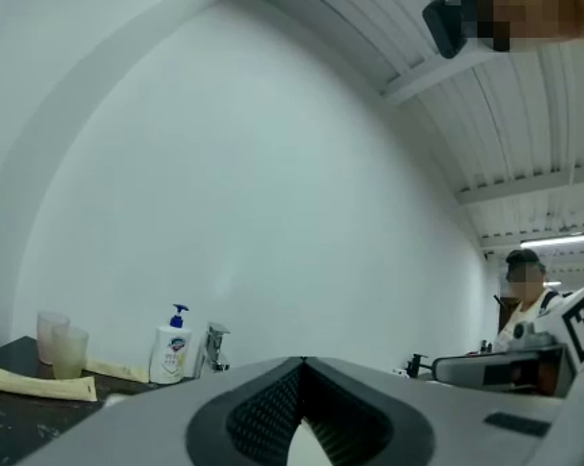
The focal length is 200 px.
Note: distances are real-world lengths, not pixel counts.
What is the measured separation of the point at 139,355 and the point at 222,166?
2.042ft

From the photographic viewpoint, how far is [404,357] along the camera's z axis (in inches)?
42.32

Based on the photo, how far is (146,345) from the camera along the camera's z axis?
43.6 centimetres

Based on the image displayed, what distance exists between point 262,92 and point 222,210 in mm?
581

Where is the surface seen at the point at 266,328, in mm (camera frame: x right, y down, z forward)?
(-86, 321, 635)

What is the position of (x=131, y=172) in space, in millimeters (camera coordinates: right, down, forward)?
(-459, -184, 501)

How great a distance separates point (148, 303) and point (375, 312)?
98.4 cm

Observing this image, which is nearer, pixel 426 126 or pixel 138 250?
pixel 138 250

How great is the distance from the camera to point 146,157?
0.529m

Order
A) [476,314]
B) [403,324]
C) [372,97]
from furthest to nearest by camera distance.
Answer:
[476,314], [372,97], [403,324]

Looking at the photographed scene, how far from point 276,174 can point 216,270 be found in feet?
1.372

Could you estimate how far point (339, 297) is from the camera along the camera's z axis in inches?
32.99

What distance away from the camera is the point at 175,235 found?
543mm

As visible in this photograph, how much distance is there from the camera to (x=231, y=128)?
704 mm

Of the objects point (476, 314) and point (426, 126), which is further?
point (476, 314)

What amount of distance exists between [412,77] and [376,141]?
0.773 meters

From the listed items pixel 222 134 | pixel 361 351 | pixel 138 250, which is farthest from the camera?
pixel 361 351

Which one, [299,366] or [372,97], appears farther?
[372,97]

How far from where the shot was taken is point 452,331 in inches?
65.47

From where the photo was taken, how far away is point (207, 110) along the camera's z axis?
26.03 inches

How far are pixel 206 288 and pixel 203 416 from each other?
0.571m

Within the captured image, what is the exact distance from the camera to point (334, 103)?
1.090m

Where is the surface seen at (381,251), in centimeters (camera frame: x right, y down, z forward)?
(49.9, 10.0, 106.8)
